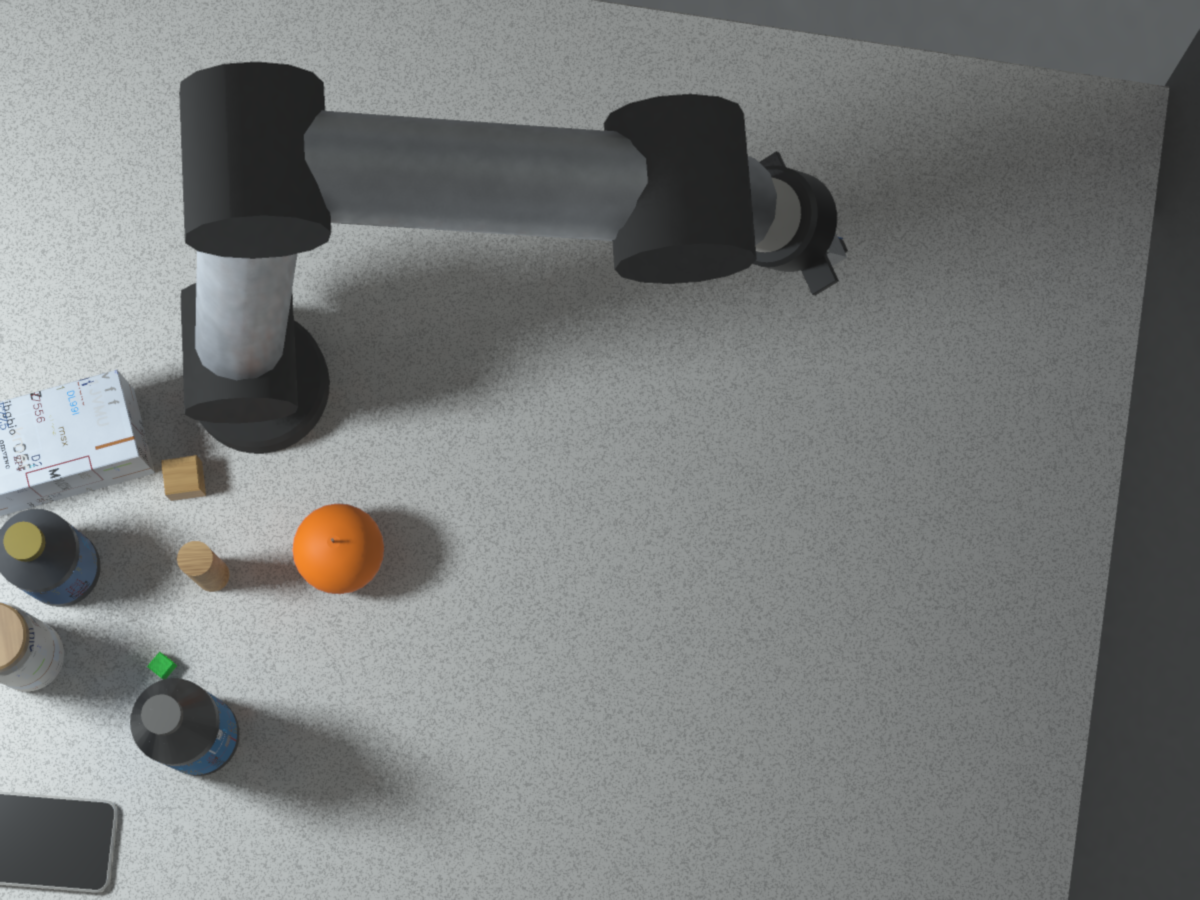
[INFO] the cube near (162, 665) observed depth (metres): 2.07
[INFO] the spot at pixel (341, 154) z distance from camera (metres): 1.53
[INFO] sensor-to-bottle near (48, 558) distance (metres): 1.98
